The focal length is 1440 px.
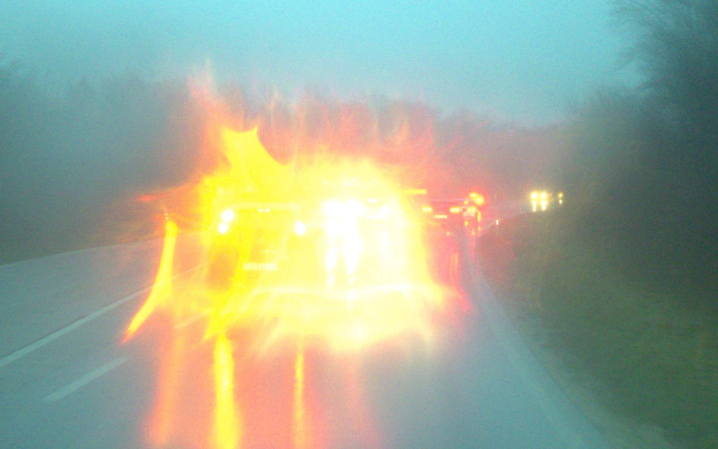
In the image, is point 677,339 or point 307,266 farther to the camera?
point 307,266

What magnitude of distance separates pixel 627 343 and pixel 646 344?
30cm

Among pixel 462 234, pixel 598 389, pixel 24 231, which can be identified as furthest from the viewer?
pixel 462 234

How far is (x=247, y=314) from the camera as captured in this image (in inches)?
824

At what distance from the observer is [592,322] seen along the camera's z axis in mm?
17754

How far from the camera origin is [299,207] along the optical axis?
2108 cm

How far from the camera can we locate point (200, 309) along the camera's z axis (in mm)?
20894

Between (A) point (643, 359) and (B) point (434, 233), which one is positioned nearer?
(A) point (643, 359)

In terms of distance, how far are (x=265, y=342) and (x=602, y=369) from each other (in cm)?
836

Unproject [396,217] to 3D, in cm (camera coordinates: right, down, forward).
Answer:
(191, -33, 7248)

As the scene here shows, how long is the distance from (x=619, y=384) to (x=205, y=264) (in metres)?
9.38

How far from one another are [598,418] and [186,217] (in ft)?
156

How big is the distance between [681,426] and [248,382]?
11330mm

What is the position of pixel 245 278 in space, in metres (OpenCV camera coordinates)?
(-1.66, 0.78, 21.02)

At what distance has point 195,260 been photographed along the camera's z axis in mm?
20836

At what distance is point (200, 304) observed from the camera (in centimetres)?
2101

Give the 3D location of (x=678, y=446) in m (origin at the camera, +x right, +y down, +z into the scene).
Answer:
(2.17, 1.49, 9.79)

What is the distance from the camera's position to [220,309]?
2087 centimetres

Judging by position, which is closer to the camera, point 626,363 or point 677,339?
point 626,363

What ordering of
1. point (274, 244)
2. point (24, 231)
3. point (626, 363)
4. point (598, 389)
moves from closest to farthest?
point (598, 389), point (626, 363), point (274, 244), point (24, 231)

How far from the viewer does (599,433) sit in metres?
10.2

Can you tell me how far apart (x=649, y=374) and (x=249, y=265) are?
9143 mm

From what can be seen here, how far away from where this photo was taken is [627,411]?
10.9m
